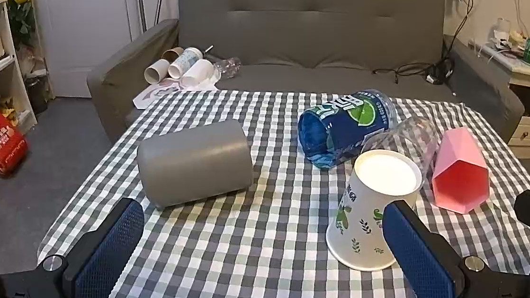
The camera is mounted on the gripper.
- Suppose a caption reads 'the pink faceted cup at (461,174) appears on the right side of the blue plastic bottle at (345,126)'. Is the caption in error?
- No
- Seen from the camera, does reaching the pink faceted cup at (461,174) from its left put the hand between the blue plastic bottle at (345,126) and the pink faceted cup at (461,174)?
- Yes
